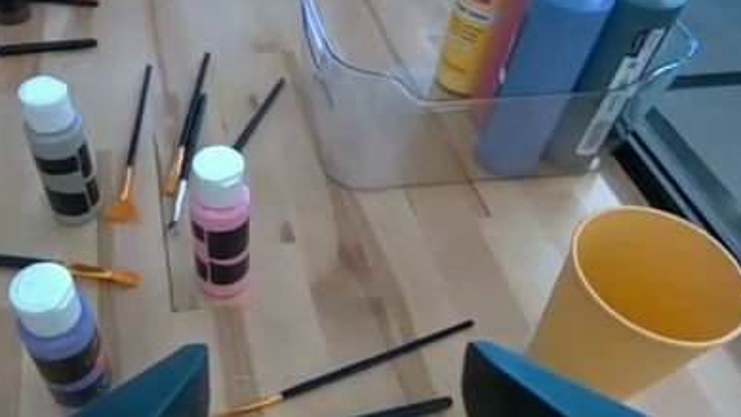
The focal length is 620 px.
**If you nudge a selection box from the cup near (x=648, y=303) to the pink bottle near (x=221, y=208) on this image using arrow keys, do you press left or right?**
left

**Dragging a cursor across the photo from the left edge to the right edge, which would it pass first, the purple bottle near (x=56, y=324) or the pink bottle near (x=221, y=208)?**
the purple bottle

**If the camera were rotated 180 degrees about its viewing axis, would the brush near (x=119, y=214) appear to the left of the gripper?**
no

**To reach the purple bottle near (x=56, y=324) starting at the cup near (x=648, y=303), which would be the wrong way to move in the image, left or right?**
right

**Which vertical line of a 3x3 composition grid lies farther from the brush near (x=119, y=214): left or right?**
right

